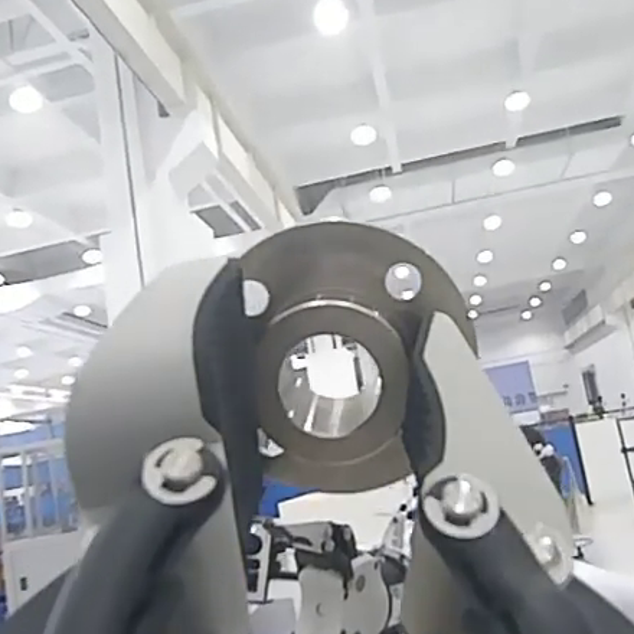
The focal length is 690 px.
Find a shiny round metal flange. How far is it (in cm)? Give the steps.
Position in the image: (365, 286)
Opposite edges: (349, 223), (377, 486)
Size in pixels = sqrt((377 - 349)^2 + (486 - 223)^2) = 264 px
Physical size ≈ 5.1 cm
Distance = focal length * physical size / size in pixels = 690 * 5.1 / 264 = 13.3 cm
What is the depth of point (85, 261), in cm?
702.6
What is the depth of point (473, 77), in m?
5.797
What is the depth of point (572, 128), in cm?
692.6
